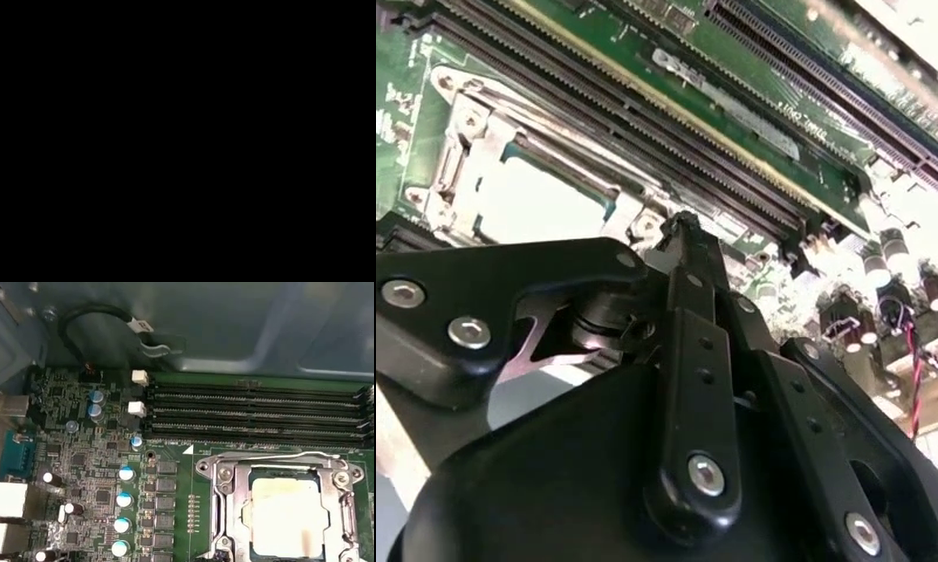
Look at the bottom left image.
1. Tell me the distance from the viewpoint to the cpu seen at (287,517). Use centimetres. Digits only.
17.7
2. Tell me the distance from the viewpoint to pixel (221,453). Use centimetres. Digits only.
19.7
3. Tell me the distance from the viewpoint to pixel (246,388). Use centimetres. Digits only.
21.1
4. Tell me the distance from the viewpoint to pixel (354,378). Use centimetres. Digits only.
21.3
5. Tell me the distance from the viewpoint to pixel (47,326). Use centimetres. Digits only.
17.0
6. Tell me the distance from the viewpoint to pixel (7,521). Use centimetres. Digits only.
15.8
